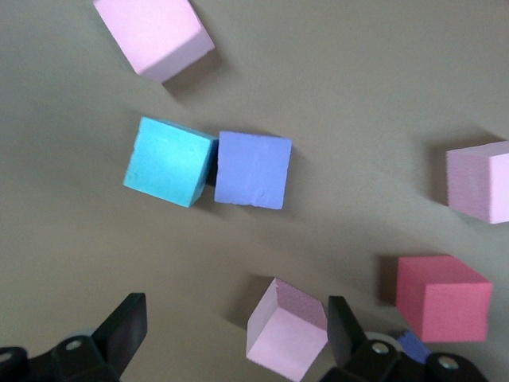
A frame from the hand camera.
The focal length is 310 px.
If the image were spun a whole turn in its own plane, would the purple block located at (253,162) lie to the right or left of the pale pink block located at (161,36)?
right

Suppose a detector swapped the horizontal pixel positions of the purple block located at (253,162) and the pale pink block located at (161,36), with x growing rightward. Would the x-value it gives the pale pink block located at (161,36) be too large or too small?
too large

